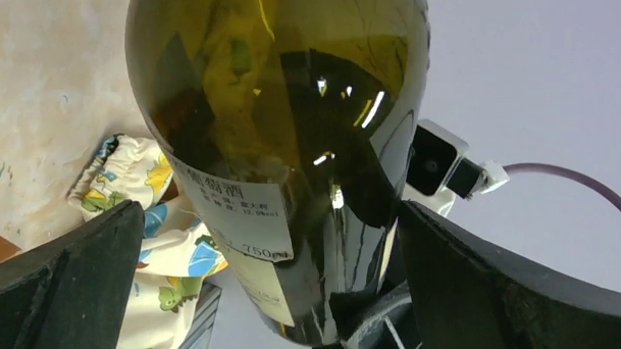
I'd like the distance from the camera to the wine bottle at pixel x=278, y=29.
0.083 m or so.
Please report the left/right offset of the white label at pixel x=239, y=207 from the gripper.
For the white label at pixel x=239, y=207: 0.006 m left.
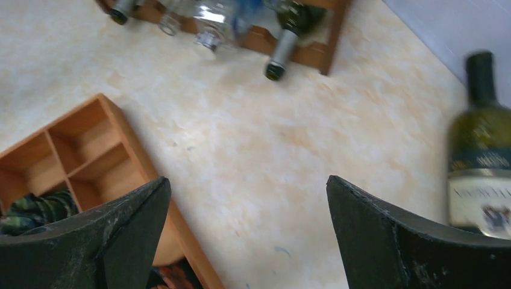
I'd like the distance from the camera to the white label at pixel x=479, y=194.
0.264 m or so.
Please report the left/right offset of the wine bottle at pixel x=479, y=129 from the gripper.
For the wine bottle at pixel x=479, y=129: 0.261 m right.
